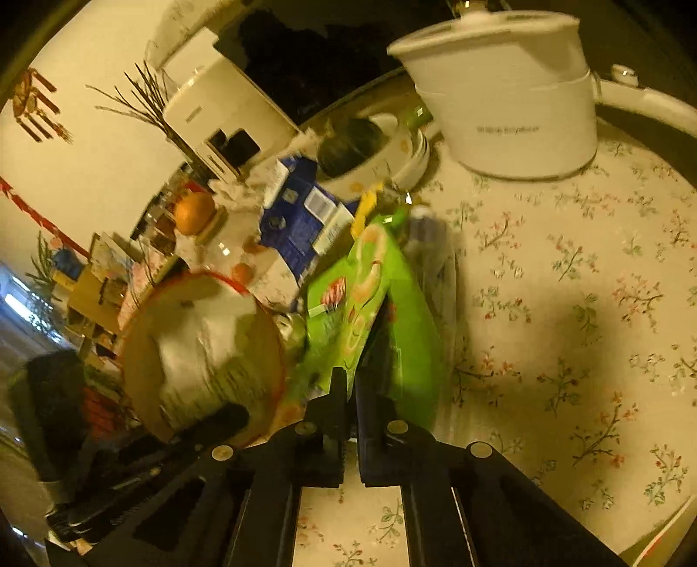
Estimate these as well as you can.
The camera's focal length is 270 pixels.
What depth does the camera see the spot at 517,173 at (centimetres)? 21.9
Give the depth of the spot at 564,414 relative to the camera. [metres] 0.126
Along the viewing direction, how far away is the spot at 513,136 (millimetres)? 181
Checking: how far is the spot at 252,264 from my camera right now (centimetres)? 47.0
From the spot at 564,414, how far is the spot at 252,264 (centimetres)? 49.7
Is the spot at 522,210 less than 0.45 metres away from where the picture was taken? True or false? True
